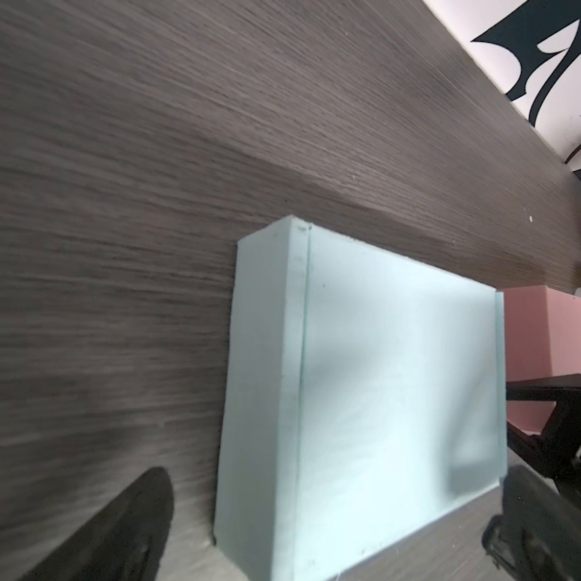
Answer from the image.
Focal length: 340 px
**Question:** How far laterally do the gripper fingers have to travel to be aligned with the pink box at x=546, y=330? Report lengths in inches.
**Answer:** 6 right

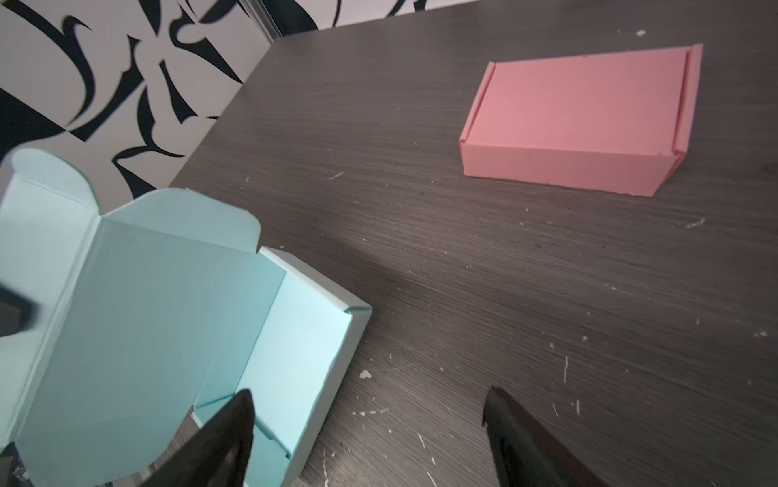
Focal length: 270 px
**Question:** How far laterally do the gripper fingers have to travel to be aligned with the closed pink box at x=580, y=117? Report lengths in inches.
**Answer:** 6 right

